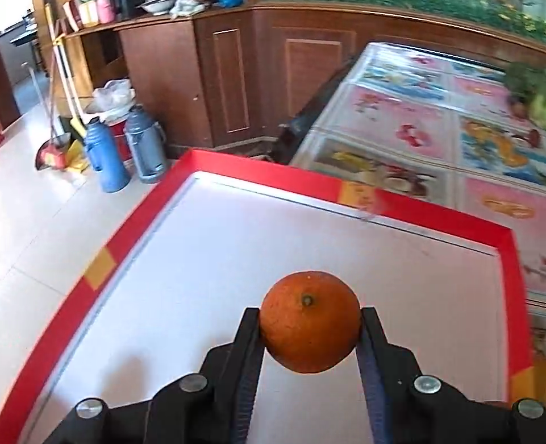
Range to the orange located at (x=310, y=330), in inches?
~3.8 inches
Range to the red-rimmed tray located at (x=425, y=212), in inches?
~9.3 inches
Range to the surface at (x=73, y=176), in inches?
~68.6 inches
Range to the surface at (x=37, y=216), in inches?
~59.8 inches
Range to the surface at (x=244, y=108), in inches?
~60.0 inches
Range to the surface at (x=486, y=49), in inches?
~39.2 inches
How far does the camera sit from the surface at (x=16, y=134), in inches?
~93.3 inches
